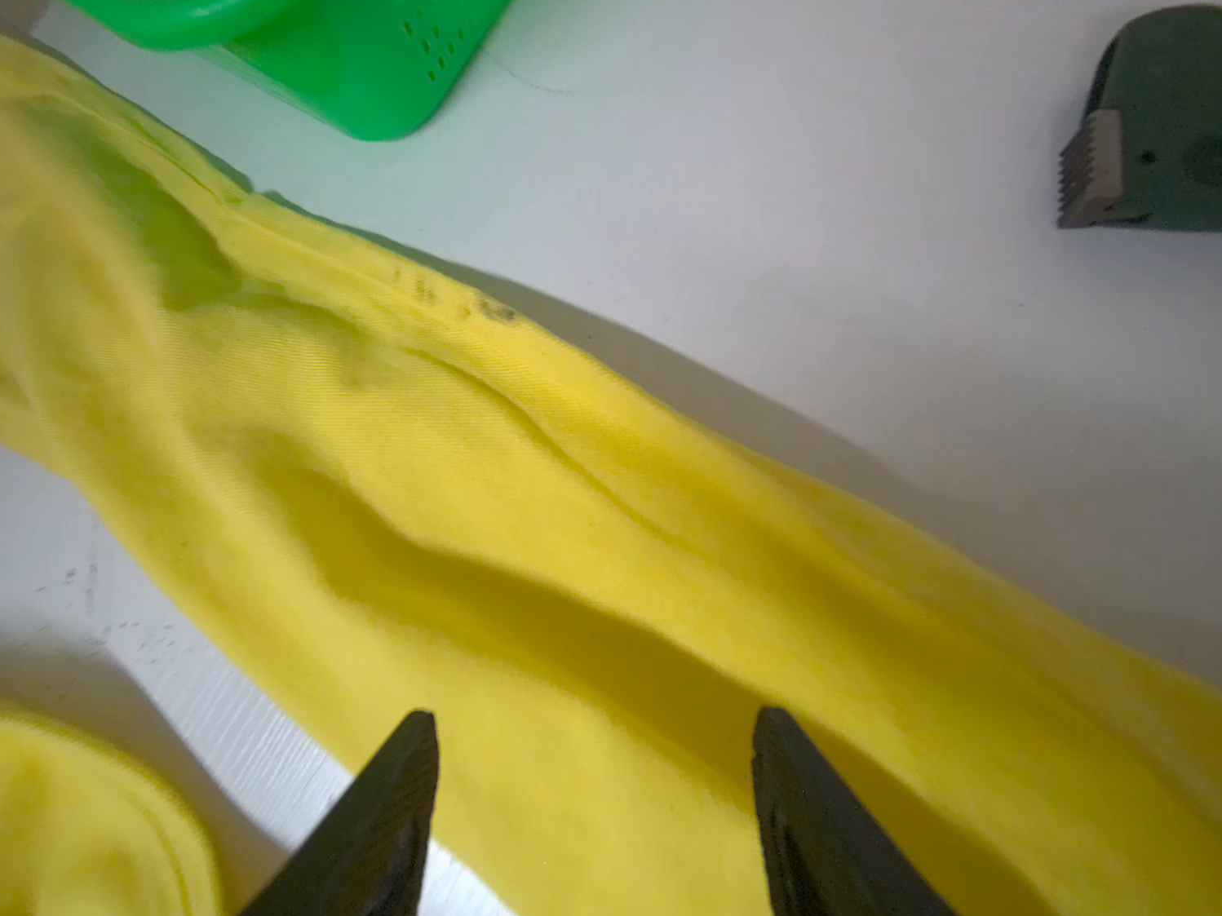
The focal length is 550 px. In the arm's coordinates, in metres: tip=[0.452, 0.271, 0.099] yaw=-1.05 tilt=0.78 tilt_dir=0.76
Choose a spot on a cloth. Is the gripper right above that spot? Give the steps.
Cloth: at (436, 522)
Spot straight below the gripper: (646, 681)
Gap right in the picture ≈ -0.076 m
Gap up in the picture ≈ 0.049 m
Picture right, in the arm's axes = (cos(yaw), sin(yaw)) = (cos(-1.05), sin(-1.05)) = (0.498, -0.867)
Picture up, in the arm's axes = (-sin(yaw), cos(yaw)) = (0.867, 0.498)
Move = gap right * picture right + gap up * picture up = -0.076 * (0.498, -0.867) + 0.049 * (0.867, 0.498) = (0.005, 0.090) m
New position = tip + move = (0.452, 0.271) + (0.005, 0.090) = (0.457, 0.361) m
Distance to move = sqrt(0.005^2 + 0.090^2) = 0.090 m
Lined up (within 0.02 m)? 0.090 >= 0.02, so no
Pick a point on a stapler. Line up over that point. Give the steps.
Stapler: at (1186, 152)
Spot straight below the gripper: (646, 681)
Gap right in the picture ≈ 0.158 m
Gap up in the picture ≈ 0.133 m
Picture right, in the arm's axes = (cos(yaw), sin(yaw)) = (cos(-1.05), sin(-1.05)) = (0.498, -0.867)
Picture up, in the arm's axes = (-sin(yaw), cos(yaw)) = (0.867, 0.498)
Move = gap right * picture right + gap up * picture up = 0.158 * (0.498, -0.867) + 0.133 * (0.867, 0.498) = (0.194, -0.071) m
New position = tip + move = (0.452, 0.271) + (0.194, -0.071) = (0.646, 0.200) m
Distance to move = sqrt(0.194^2 + (-0.071)^2) = 0.207 m
Lined up before the move (within 0.02 m)? 0.207 >= 0.02, so no
